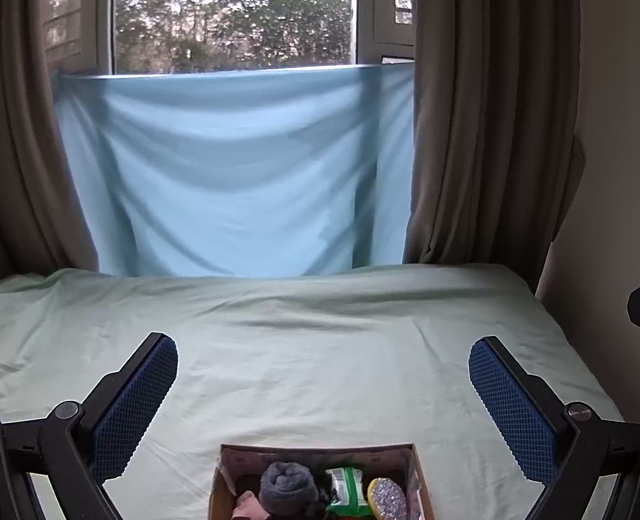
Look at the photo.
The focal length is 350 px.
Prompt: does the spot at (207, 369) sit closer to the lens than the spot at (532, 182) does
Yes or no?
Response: Yes

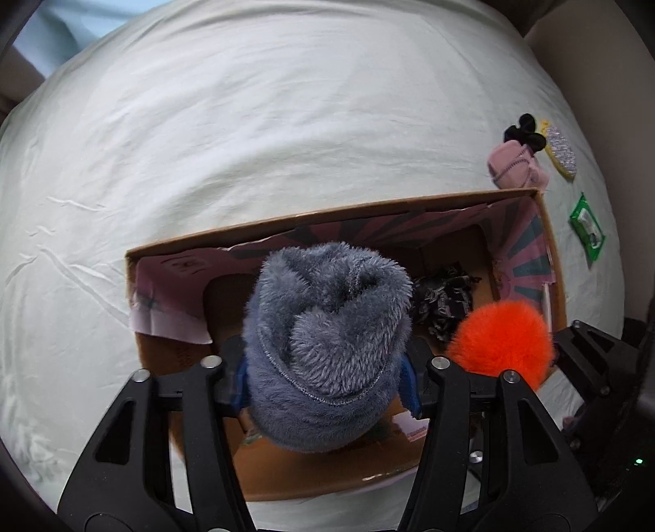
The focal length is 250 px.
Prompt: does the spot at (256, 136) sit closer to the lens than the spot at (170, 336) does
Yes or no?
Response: No

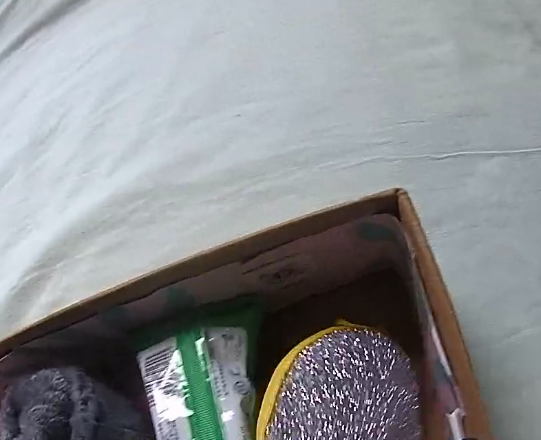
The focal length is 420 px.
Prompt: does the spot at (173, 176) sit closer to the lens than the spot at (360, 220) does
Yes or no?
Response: No

